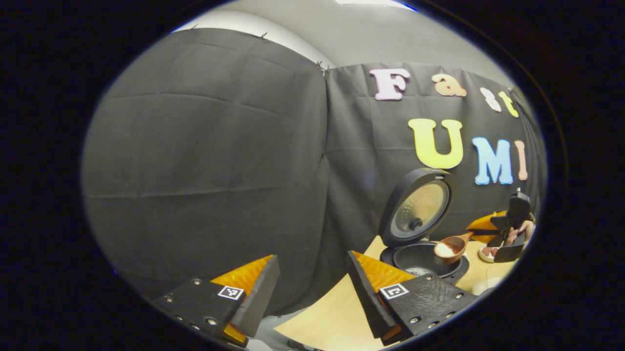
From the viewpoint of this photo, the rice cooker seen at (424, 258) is 32 cm away.
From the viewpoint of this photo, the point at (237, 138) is 57 cm away.
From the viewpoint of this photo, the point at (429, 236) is 68 cm away.
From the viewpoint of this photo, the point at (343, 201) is 97 cm away.
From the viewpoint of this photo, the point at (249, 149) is 62 cm away.
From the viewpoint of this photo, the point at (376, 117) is 88 cm away.
